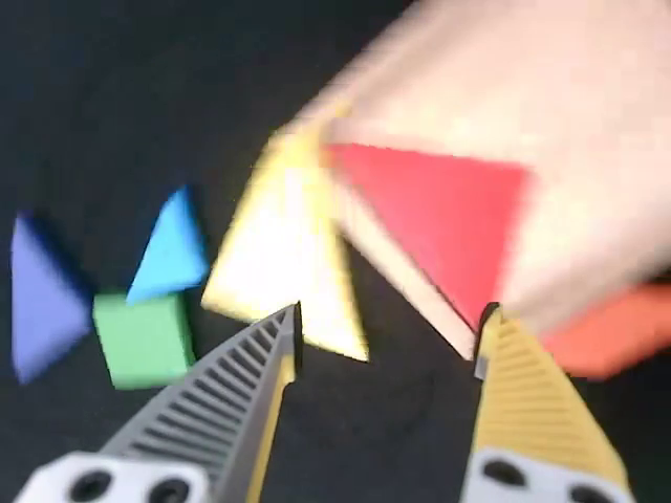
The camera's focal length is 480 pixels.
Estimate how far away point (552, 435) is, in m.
0.08
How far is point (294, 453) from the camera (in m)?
0.21
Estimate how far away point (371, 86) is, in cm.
15.7
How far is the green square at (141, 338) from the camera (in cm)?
19.0
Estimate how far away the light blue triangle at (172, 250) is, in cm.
18.0
